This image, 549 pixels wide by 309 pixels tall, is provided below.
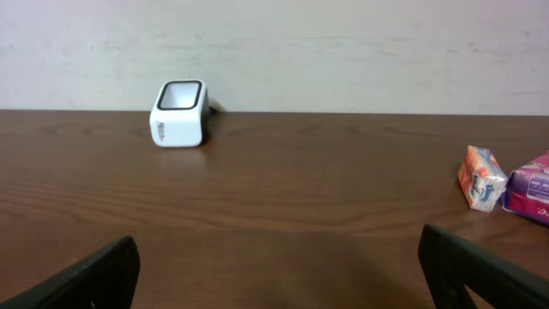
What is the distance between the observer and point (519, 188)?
0.318m

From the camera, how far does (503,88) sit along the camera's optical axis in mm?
553

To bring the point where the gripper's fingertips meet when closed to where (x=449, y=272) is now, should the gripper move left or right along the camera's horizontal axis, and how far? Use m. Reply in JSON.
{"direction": "right", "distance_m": 0.051}

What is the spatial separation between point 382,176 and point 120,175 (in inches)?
15.43

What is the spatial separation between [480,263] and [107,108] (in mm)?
734

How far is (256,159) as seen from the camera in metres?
0.454

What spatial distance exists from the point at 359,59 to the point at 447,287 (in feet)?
1.735

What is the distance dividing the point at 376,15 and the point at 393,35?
51mm

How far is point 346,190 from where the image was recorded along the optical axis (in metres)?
0.380

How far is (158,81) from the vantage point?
1.971 ft

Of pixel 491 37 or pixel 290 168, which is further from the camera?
pixel 491 37

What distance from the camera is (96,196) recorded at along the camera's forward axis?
0.381m

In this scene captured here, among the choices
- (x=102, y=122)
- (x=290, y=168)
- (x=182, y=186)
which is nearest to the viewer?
(x=182, y=186)

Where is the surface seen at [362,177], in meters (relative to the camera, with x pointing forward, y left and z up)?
(0.406, -0.132, -0.035)

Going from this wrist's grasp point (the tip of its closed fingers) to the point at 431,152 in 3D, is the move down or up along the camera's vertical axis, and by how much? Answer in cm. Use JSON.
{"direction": "up", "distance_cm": 3.7}

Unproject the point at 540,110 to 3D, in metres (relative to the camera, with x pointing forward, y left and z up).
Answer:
(0.568, -0.553, 0.089)

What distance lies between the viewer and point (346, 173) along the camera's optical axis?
414 mm

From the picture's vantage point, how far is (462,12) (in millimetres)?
493

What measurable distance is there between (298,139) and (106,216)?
31.8cm

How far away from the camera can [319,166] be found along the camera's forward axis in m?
0.431

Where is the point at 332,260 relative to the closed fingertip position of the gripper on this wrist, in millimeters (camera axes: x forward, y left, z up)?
(190, -62, -75)

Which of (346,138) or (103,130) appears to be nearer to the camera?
(346,138)

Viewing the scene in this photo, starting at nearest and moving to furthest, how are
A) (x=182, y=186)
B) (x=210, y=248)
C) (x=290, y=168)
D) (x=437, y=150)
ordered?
(x=210, y=248) → (x=182, y=186) → (x=290, y=168) → (x=437, y=150)

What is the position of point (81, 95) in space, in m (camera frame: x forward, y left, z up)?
(0.634, 0.439, 0.133)

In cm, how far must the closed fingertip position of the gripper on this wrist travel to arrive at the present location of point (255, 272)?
20.0

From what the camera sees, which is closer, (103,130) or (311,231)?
(311,231)

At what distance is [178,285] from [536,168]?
1.355 feet
